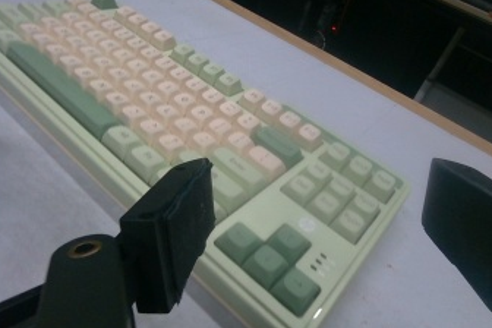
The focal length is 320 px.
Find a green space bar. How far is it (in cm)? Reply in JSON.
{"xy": [79, 103], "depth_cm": 20.6}
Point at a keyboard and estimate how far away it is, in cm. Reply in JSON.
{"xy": [142, 107], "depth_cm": 22.6}
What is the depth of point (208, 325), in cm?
15.7
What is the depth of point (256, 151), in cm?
21.6
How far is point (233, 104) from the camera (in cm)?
24.5
